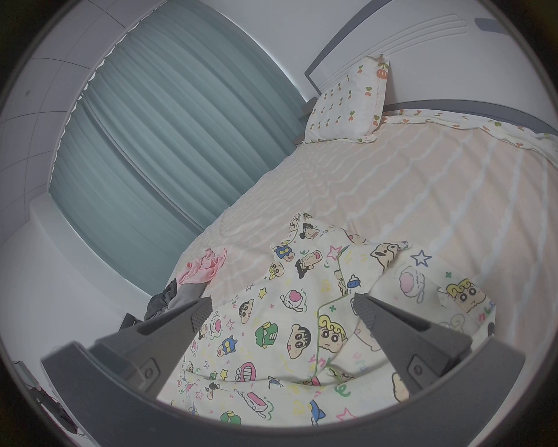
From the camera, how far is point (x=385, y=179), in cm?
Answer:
28.8 centimetres
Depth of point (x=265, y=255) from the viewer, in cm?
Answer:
39.6 centimetres
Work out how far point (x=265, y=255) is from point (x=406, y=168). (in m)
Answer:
0.403 metres
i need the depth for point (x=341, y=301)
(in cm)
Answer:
17.7 centimetres
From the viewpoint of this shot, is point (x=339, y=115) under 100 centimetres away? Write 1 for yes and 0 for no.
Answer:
1
